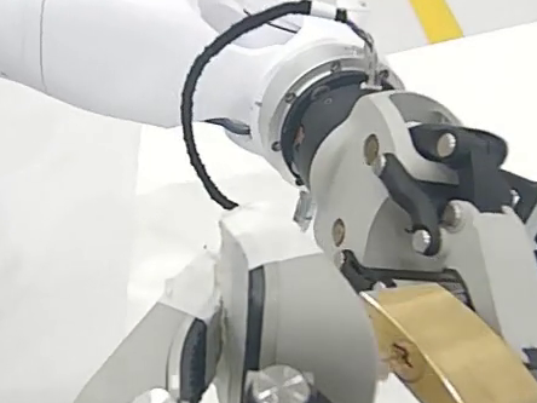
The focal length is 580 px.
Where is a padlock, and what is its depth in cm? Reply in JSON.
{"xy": [462, 372], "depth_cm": 15.3}
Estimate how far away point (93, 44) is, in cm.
34.8
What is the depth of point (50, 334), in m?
1.50
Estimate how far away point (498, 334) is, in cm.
16.4
